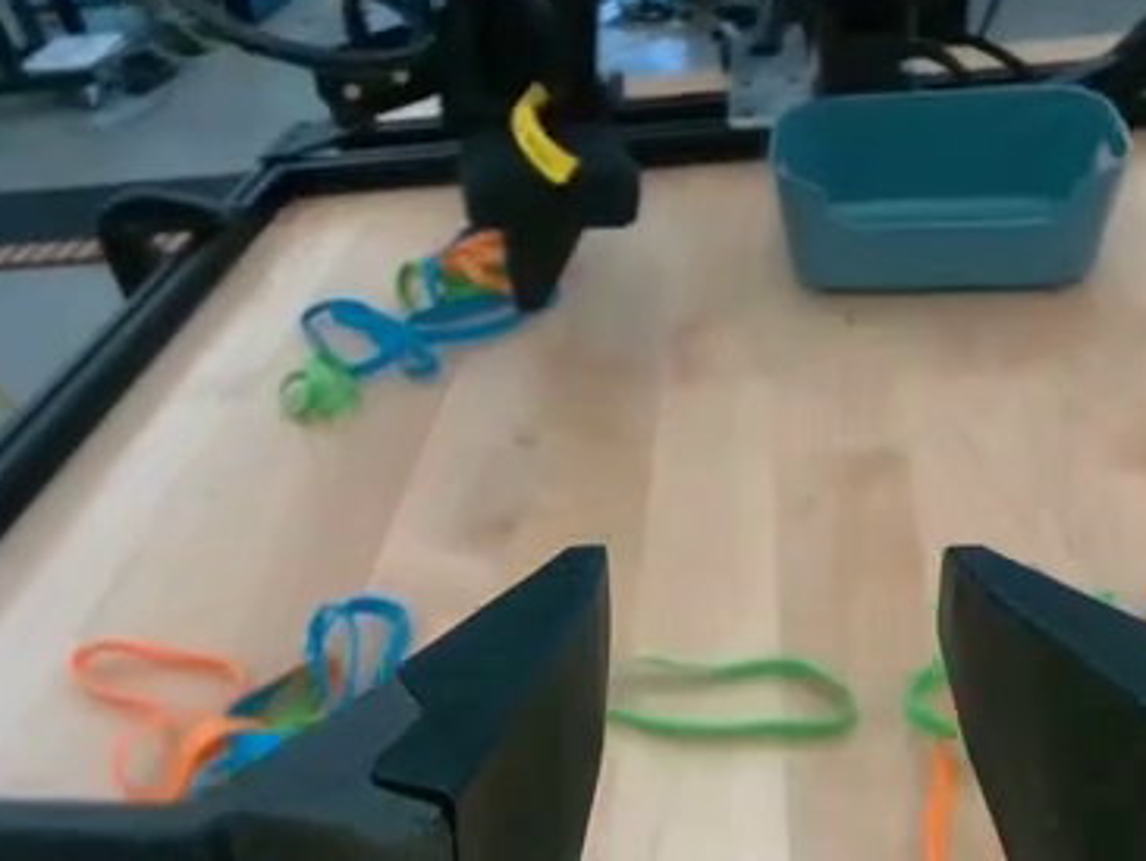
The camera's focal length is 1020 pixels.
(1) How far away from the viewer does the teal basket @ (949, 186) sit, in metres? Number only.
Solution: 0.512
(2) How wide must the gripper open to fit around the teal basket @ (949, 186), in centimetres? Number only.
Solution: 14.0
